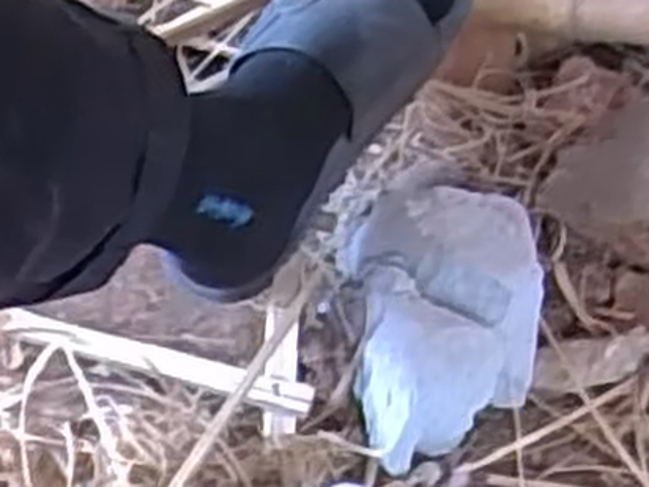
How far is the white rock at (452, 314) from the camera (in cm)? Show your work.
Opposite edges: (405, 188), (403, 475)
True span ≈ 18.0 cm
Span in the image = √((405 − 403)² + (475 − 188)²) = 287 px
Focal length ≈ 1230 px
Distance = focal length × true span / span in the image = 1230 × 18.0 / 287 = 77.1 cm
